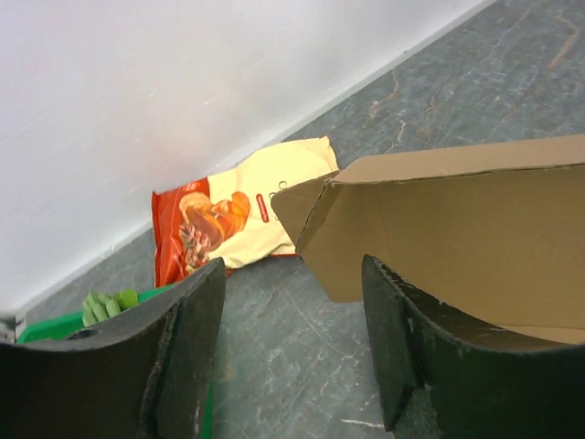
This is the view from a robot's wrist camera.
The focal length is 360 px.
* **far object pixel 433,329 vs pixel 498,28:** pixel 498,28
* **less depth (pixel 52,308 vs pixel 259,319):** pixel 259,319
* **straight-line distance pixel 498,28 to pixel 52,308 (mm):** 795
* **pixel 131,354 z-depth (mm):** 68
